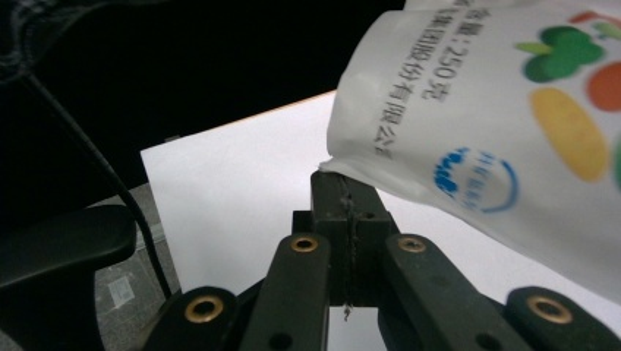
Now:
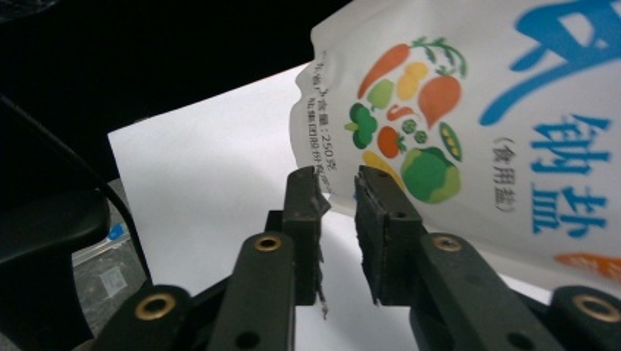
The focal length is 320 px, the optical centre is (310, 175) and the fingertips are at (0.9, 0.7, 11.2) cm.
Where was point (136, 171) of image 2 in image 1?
[168, 191]
